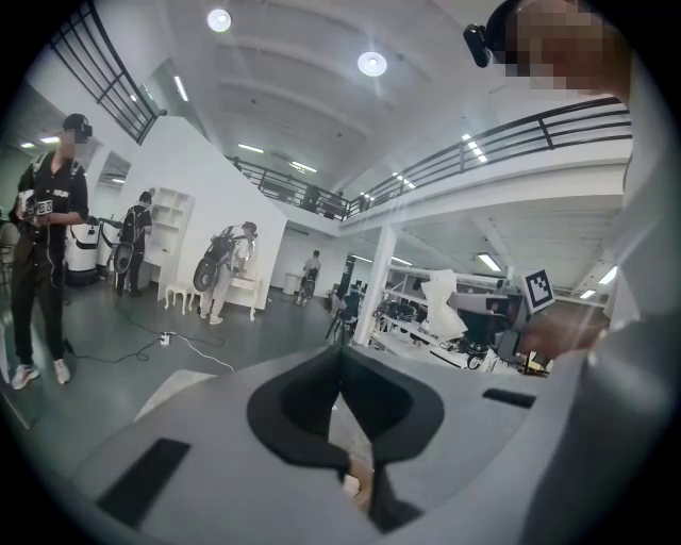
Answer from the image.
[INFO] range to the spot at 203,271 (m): 1.8
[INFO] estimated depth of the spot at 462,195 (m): 1.7
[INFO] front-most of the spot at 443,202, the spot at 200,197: spot at 443,202
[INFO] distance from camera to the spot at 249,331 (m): 2.2
